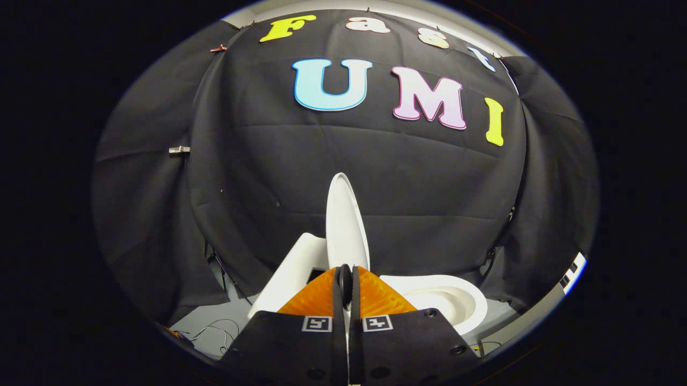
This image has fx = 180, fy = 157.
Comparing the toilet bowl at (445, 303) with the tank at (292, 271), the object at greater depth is the toilet bowl.
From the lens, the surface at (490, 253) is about 88.8 centimetres away.
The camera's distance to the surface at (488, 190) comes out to 73.4 centimetres.
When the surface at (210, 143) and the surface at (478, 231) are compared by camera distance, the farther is the surface at (478, 231).
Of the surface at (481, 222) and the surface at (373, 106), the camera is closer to the surface at (373, 106).
